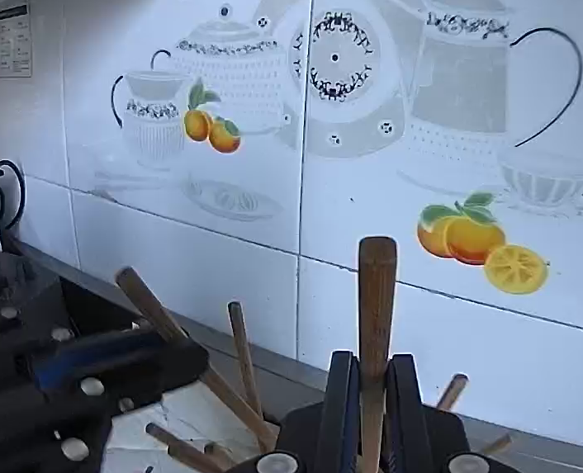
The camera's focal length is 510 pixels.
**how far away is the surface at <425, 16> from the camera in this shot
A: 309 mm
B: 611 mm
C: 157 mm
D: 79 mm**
A

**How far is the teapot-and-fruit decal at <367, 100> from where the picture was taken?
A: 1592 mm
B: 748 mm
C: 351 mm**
C

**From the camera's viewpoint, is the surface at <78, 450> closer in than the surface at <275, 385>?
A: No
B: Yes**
B

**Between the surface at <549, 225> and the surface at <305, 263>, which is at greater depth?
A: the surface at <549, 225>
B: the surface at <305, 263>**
B

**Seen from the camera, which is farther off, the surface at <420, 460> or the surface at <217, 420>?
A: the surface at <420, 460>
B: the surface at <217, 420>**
B

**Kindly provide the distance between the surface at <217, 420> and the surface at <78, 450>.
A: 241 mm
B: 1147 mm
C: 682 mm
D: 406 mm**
D

